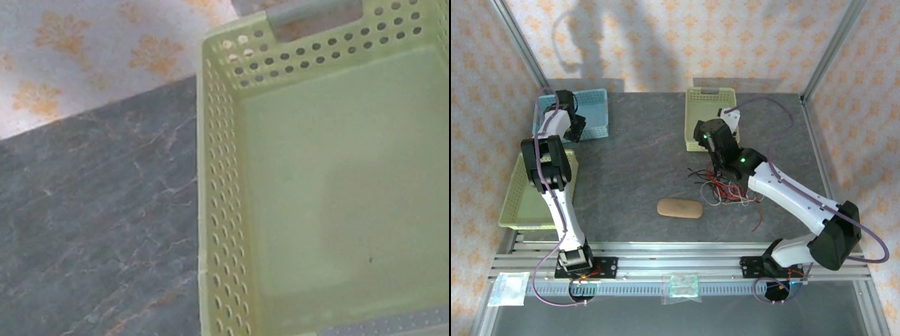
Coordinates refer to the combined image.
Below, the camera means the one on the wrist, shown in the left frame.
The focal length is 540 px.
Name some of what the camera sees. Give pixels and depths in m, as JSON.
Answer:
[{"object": "yellow-green basket", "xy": [215, 184], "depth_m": 0.388}]

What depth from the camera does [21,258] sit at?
50.9cm

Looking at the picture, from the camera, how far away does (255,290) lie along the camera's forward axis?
0.398 m

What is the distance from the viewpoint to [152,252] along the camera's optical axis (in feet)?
1.501

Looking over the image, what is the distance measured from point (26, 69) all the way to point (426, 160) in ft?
1.329

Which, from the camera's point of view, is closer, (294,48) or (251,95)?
(294,48)

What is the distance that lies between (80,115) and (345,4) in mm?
317

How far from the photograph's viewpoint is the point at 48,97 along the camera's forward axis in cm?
59.4

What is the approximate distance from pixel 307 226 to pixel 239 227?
0.053m

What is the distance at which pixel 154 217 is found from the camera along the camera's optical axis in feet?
1.572

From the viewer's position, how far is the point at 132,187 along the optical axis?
0.510m

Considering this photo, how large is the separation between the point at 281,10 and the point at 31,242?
31.6 centimetres

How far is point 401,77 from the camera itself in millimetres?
468

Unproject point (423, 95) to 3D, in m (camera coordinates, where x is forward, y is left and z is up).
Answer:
(0.447, -0.168, 0.061)

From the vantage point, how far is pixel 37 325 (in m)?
0.456

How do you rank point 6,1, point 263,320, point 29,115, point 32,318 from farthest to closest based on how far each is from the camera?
point 29,115
point 6,1
point 32,318
point 263,320

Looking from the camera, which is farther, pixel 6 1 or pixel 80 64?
pixel 80 64

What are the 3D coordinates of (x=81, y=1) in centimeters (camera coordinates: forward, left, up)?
(51.1, 13.5, 15.7)
